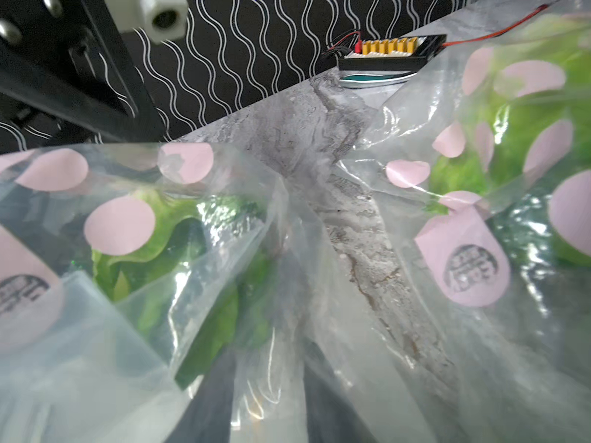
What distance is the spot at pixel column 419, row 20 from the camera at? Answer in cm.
51.6 cm
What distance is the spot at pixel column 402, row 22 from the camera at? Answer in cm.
50.6 cm
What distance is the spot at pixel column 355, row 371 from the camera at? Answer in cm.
16.1 cm
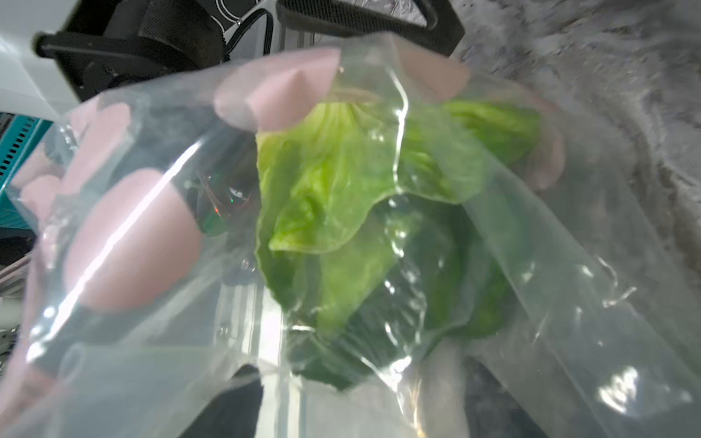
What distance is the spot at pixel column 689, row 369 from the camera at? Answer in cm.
10.9 cm
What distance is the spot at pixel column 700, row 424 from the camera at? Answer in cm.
10.5 cm
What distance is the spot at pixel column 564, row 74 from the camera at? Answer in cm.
16.8 cm
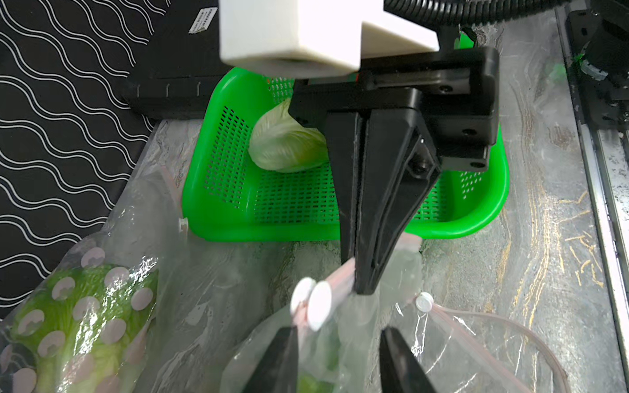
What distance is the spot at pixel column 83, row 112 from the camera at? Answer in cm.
54.1 cm
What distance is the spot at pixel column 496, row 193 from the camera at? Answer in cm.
27.1 cm
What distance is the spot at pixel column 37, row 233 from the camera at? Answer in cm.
50.2 cm
